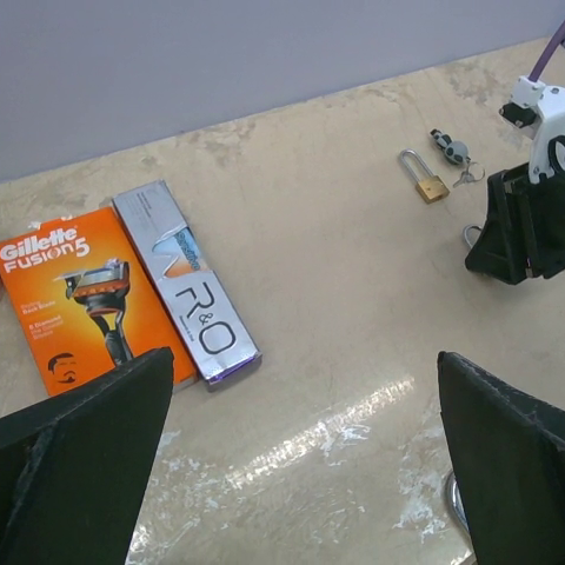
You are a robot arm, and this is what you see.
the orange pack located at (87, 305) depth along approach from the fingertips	153mm
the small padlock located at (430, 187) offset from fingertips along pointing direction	340mm
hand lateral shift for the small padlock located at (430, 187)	123mm to the right
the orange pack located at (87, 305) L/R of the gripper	left
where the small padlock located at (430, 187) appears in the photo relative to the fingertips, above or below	above
